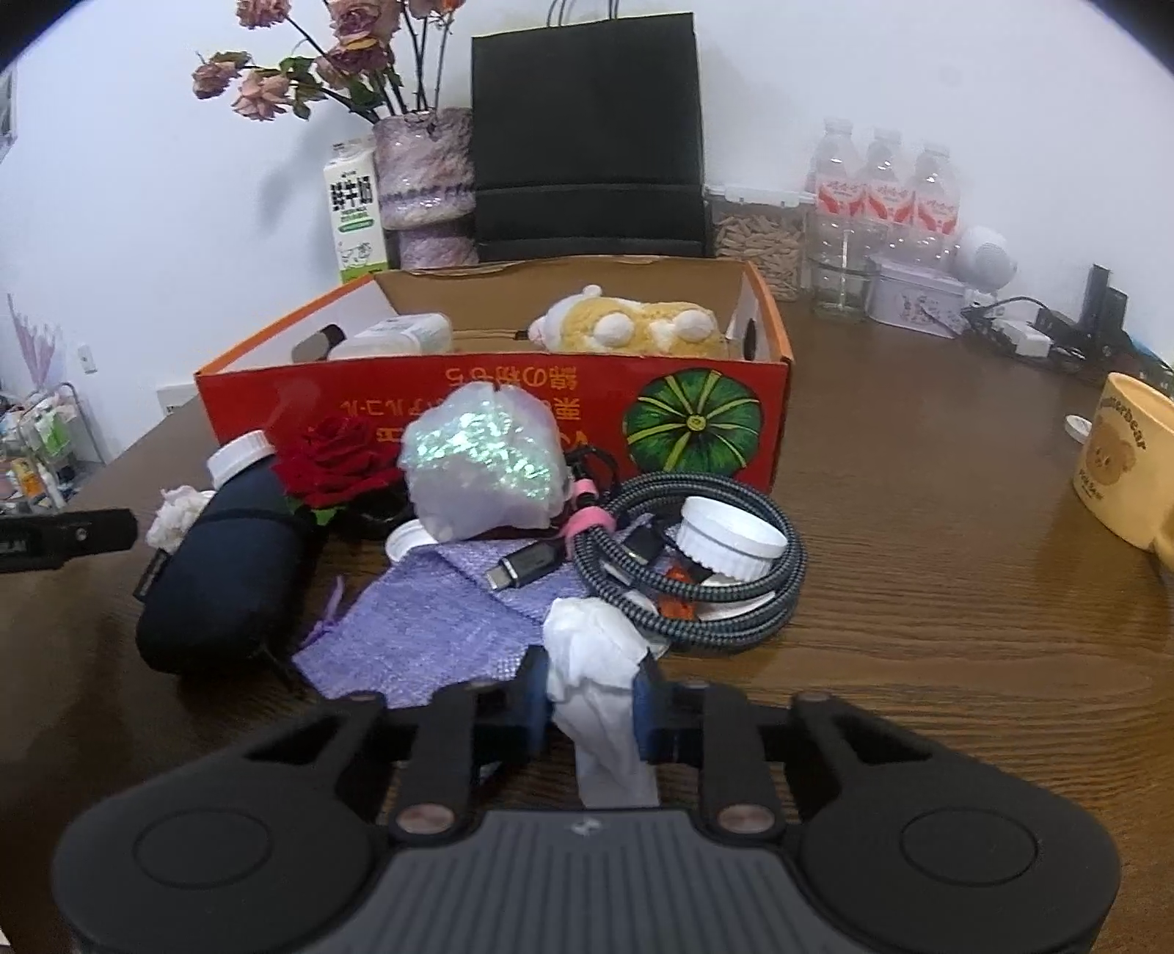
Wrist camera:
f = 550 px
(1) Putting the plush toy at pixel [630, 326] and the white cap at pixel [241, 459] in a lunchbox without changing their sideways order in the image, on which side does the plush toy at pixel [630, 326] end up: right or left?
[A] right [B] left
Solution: [A] right
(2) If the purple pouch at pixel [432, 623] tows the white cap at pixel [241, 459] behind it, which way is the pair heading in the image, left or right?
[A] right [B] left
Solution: [A] right
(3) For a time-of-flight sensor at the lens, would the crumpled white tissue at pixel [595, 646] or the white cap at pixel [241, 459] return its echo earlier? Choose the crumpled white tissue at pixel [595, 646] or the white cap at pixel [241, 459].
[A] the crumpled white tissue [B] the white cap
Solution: [A] the crumpled white tissue
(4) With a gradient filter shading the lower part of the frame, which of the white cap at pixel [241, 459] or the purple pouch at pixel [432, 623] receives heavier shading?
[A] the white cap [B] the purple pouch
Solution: [B] the purple pouch
